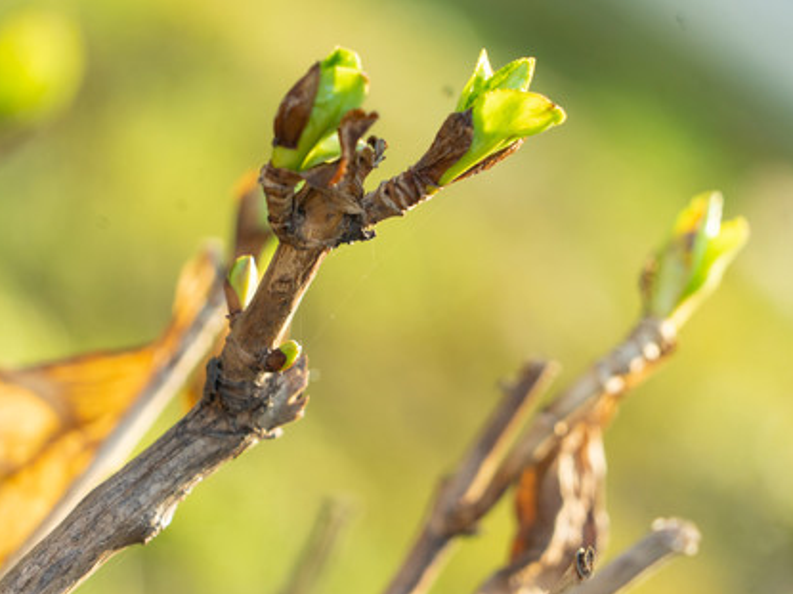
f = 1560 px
the pale green new growth at pixel 501,111 to the small green sprout at pixel 692,258 dist - 4.0 cm
the withered leaf at pixel 37,438 z distance from camera - 18.1 cm
the small green sprout at pixel 692,258 depth - 15.4 cm
depth of the pale green new growth at pixel 501,111 - 12.3 cm
which nearer the spot at 73,445 vs the thin side twig at pixel 579,405 - The thin side twig at pixel 579,405
estimated depth of the spot at 585,497 - 16.3 cm
